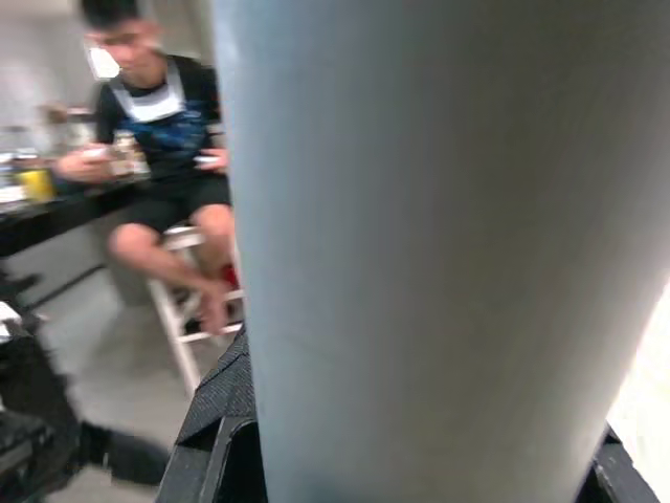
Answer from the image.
The leg at x=451, y=252 is at a depth of 48 millimeters.
Between pixel x=613, y=396 and pixel x=544, y=50, the one more in the foreground is pixel x=544, y=50.
Measured from the camera, pixel x=619, y=460 is 65 millimeters away.
From the look of it, pixel x=225, y=467 is 61 millimeters from the camera.
The estimated depth of pixel x=514, y=237 from the camera is 47 millimeters.
The distance from the camera to pixel x=487, y=228 is 46 millimeters.
As the crow flies, pixel x=544, y=50 to the leg at x=451, y=252 is 22 millimeters.
